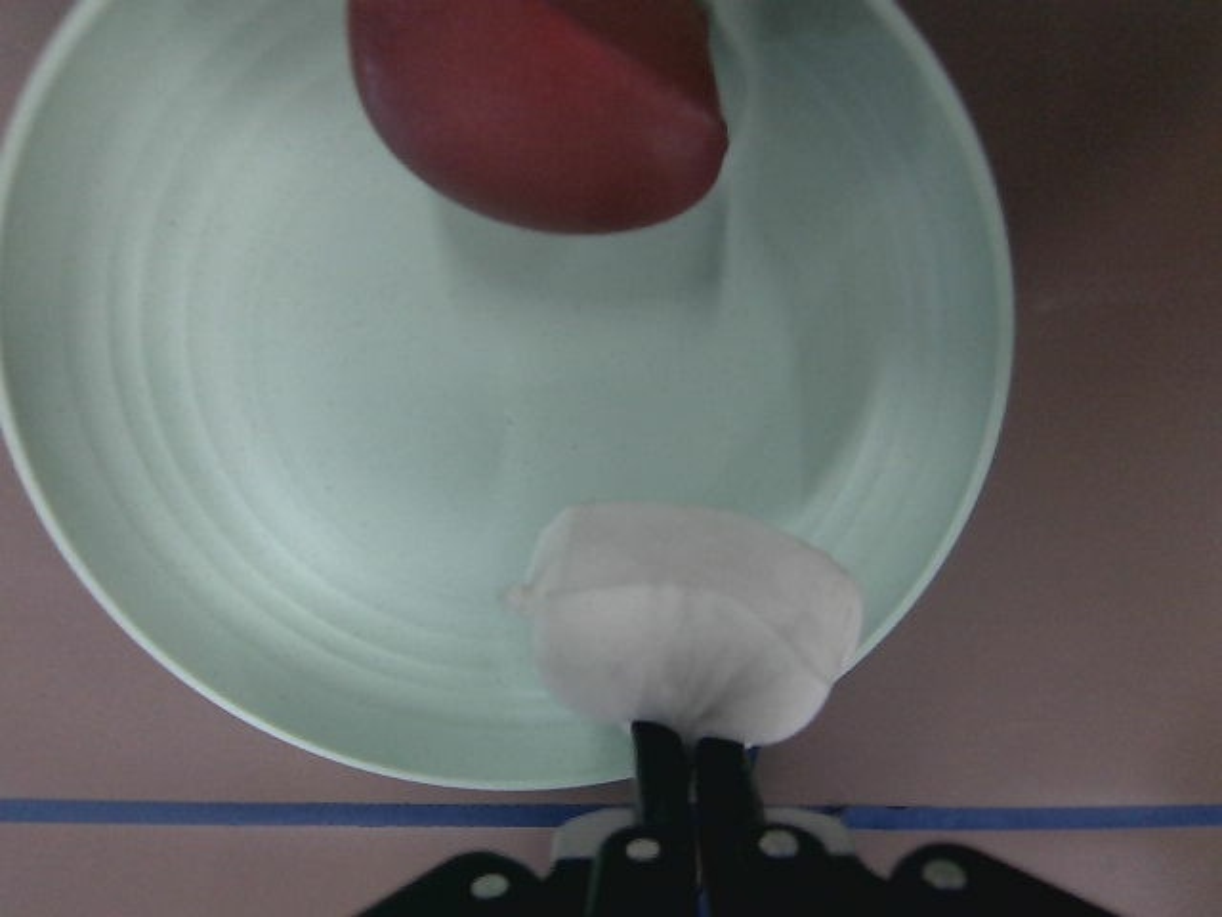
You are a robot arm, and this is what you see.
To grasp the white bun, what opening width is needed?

0.041 m

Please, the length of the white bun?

0.065 m

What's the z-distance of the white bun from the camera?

0.155 m

